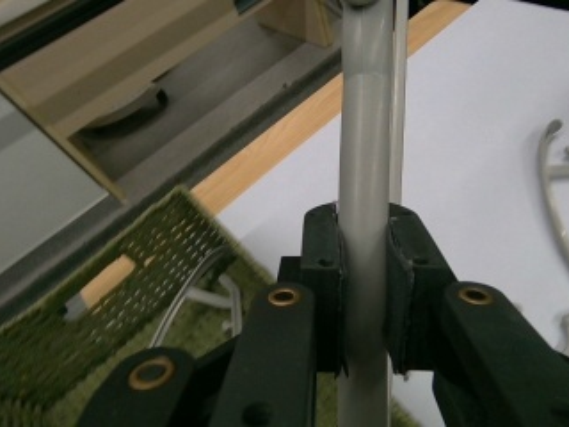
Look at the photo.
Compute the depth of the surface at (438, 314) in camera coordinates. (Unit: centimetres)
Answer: About 7.3 centimetres
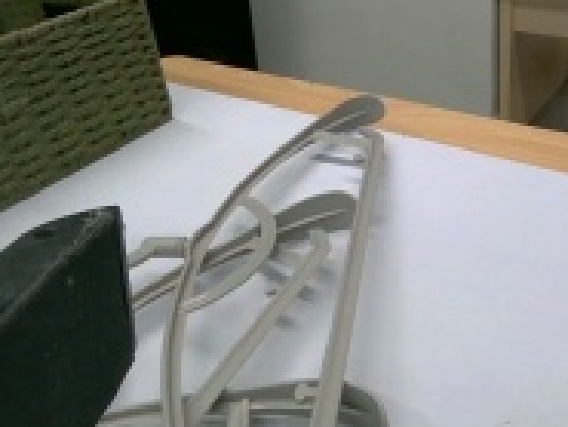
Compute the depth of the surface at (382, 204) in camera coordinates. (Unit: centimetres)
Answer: About 46.2 centimetres
